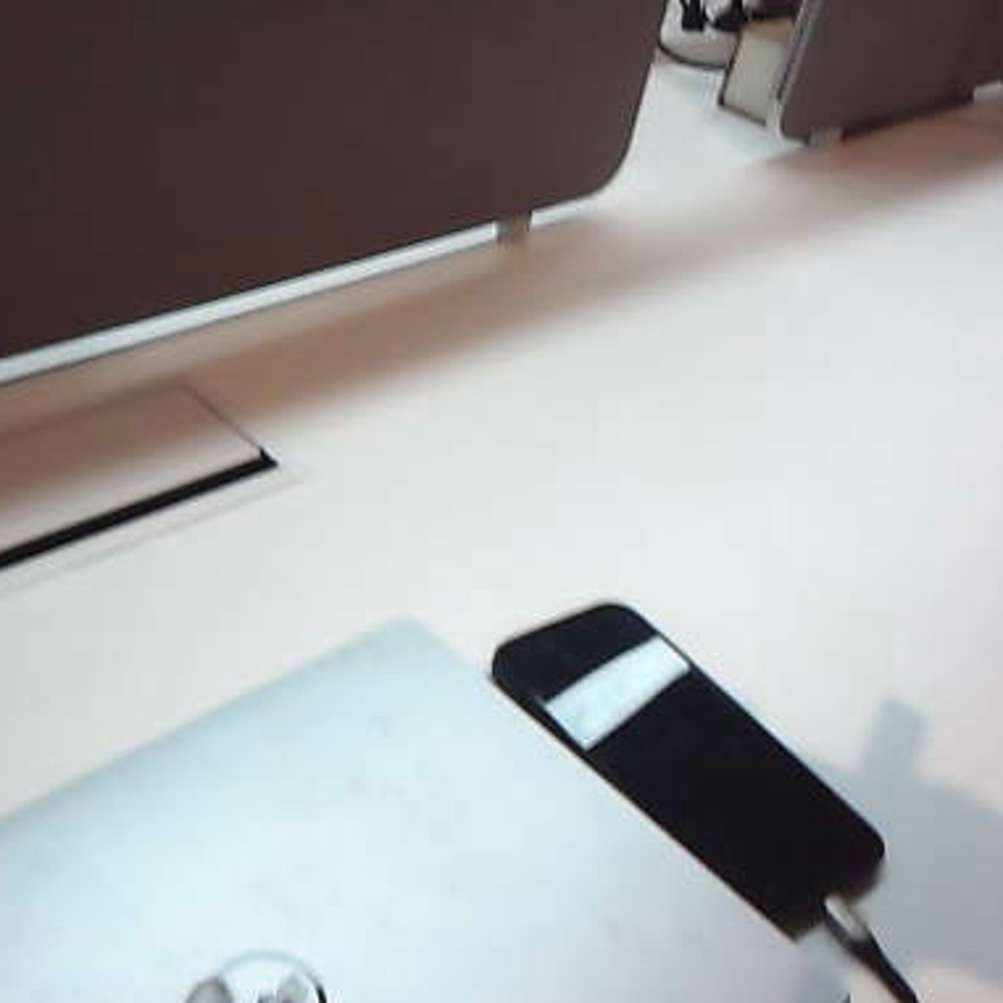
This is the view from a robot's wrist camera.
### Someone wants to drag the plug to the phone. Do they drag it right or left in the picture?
left

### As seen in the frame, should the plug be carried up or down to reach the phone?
up

